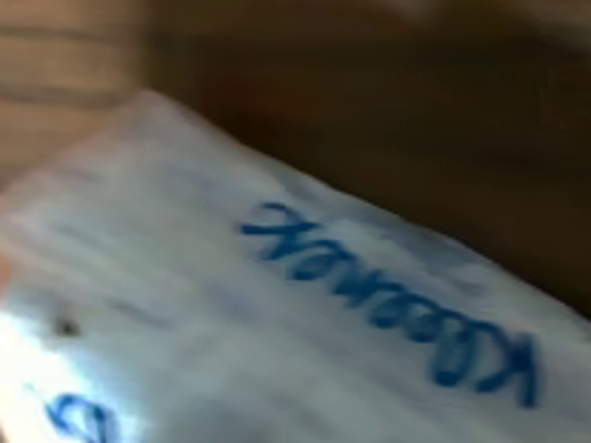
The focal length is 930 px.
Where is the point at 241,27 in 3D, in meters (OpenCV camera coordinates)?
(-0.004, -0.015, 0.076)

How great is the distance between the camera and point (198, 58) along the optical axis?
8.1 cm

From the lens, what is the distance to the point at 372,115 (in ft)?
0.242

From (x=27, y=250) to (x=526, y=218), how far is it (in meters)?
0.037

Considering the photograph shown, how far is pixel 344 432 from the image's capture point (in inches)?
2.39

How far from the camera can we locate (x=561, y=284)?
7.3 centimetres

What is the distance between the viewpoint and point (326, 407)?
6.1 centimetres

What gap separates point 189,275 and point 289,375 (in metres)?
0.010

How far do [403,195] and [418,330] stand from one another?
0.017m

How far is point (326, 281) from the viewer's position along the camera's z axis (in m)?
0.065

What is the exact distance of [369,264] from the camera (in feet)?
0.218

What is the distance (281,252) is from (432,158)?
0.015 metres

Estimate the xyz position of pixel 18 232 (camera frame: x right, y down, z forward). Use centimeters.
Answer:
(-2.0, 0.1, 6.9)

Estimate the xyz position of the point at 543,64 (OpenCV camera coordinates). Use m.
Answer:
(0.017, -0.011, 0.062)

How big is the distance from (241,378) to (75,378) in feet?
0.038

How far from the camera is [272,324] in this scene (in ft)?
0.210

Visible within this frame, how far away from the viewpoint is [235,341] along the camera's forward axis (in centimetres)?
6.4

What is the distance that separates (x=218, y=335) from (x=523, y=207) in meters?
0.025
